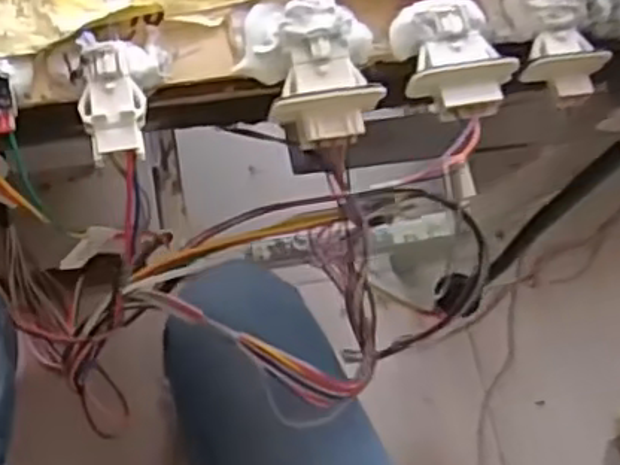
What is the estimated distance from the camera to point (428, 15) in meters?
0.355

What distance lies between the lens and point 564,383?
1.172m

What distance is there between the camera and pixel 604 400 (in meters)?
1.189

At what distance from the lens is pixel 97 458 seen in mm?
1081

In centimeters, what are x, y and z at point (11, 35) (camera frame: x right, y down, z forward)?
(-12.3, -8.1, 32.3)

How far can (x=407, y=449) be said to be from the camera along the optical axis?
1.160m

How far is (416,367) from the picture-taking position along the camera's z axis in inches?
45.75

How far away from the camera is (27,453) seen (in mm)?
1052

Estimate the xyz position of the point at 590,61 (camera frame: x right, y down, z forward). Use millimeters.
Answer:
(107, -69, 364)

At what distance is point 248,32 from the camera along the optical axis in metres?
0.347

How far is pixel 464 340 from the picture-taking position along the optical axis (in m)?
1.143
